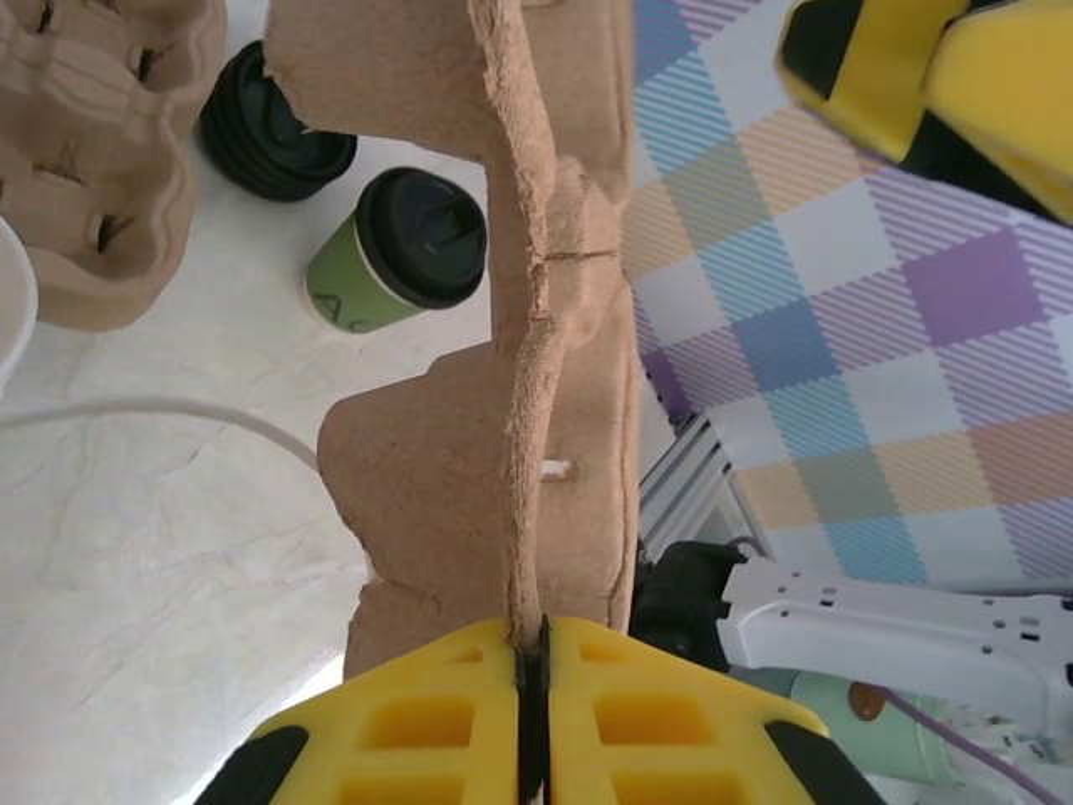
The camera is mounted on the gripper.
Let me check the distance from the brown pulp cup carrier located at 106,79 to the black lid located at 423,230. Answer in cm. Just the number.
16.6
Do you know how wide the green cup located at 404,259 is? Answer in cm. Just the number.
8.0
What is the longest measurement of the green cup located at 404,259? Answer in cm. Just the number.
11.9
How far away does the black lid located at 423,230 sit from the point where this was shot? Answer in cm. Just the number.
38.3
